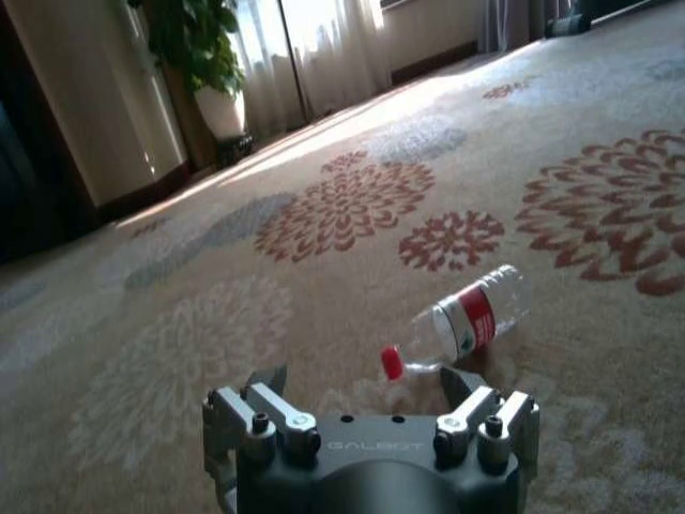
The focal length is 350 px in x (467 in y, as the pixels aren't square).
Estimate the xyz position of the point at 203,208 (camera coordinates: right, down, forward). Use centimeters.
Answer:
(-68.1, -18.6, 167.6)

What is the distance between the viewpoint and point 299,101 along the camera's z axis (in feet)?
9.579

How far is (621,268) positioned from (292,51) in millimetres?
2750

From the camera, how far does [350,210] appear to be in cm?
101.4

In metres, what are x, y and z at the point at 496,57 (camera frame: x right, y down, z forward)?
(1.058, -1.062, 2.417)

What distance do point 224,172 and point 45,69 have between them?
3.462ft

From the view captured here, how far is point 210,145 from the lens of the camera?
2749 mm

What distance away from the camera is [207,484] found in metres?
0.433

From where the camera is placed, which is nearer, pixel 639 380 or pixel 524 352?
pixel 639 380

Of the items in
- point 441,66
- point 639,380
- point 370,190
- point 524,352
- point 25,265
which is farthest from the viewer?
point 441,66

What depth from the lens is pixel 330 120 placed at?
265.4 centimetres

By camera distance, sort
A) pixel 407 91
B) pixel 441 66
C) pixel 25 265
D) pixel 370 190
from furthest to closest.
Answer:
pixel 441 66 > pixel 407 91 > pixel 25 265 > pixel 370 190

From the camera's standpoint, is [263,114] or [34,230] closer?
[34,230]

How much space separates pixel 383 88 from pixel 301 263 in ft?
8.040

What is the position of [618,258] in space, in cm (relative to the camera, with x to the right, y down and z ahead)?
(40.6, -0.1, 51.1)

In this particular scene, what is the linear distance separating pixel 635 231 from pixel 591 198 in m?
0.128

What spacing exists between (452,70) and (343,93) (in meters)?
0.895

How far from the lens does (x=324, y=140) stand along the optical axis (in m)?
2.047

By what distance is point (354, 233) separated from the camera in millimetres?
882

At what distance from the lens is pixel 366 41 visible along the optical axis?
9.432ft

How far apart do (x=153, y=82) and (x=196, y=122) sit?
13.57 inches

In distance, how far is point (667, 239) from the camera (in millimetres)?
510

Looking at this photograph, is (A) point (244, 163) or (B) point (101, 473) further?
(A) point (244, 163)
